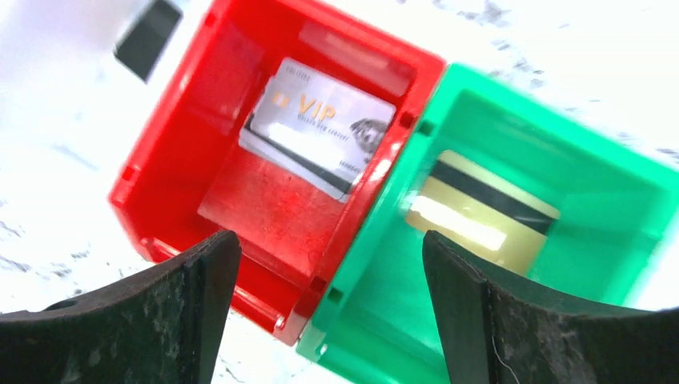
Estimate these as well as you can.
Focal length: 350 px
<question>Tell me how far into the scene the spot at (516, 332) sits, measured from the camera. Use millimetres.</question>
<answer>I'd estimate 69 mm.</answer>
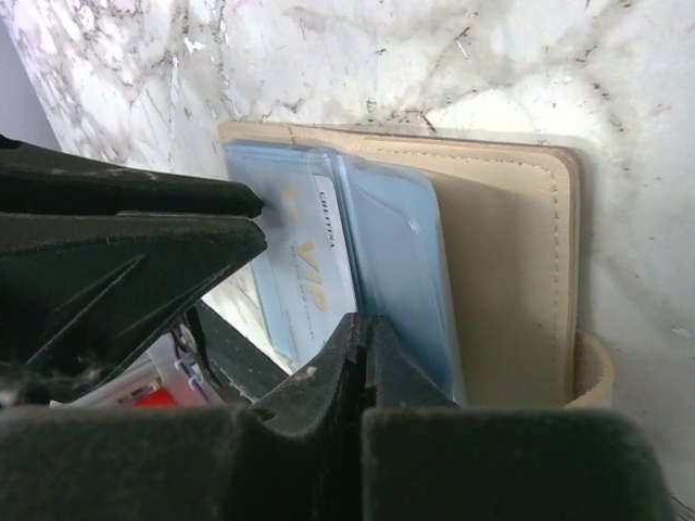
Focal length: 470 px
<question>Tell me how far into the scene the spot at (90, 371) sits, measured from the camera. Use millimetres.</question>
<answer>I'd estimate 163 mm.</answer>
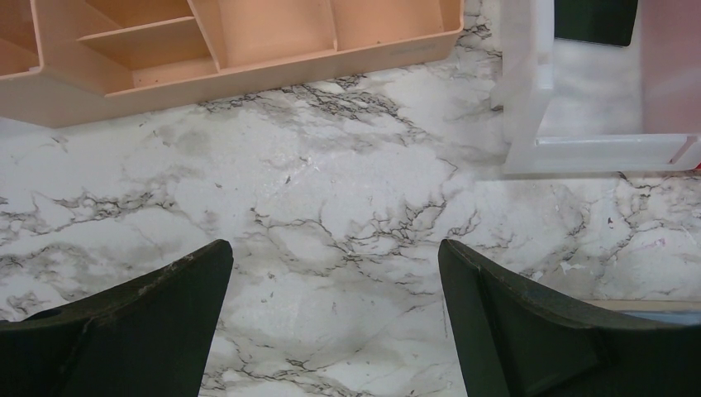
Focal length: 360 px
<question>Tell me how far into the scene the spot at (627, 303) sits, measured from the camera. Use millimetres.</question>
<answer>I'd estimate 259 mm.</answer>
